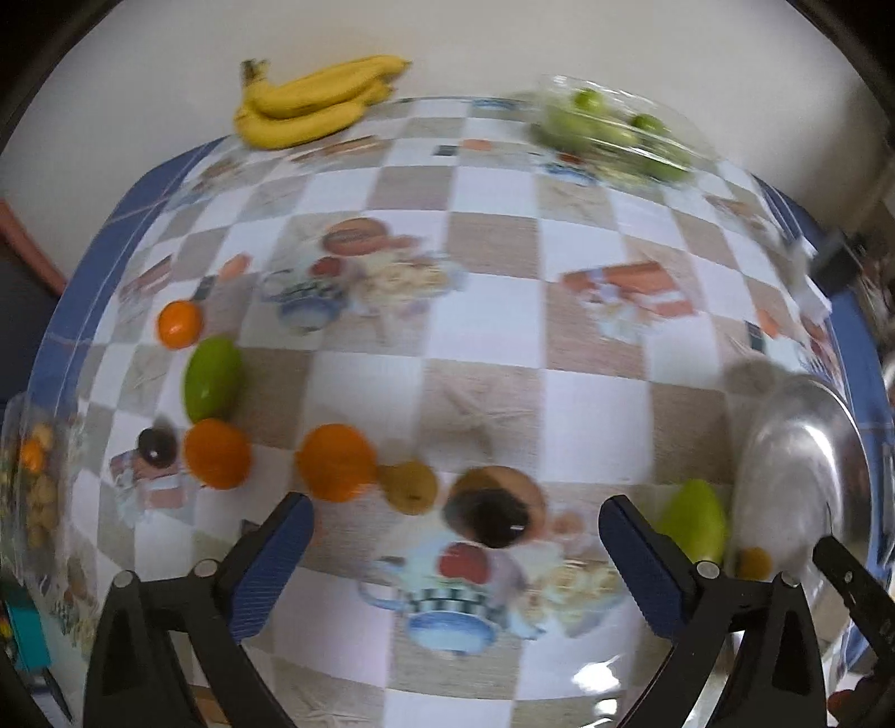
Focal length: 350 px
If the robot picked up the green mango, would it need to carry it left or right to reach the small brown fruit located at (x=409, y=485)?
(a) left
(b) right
b

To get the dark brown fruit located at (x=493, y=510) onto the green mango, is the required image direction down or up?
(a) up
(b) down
a

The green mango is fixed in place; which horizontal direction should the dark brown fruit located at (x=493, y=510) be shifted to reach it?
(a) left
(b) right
a

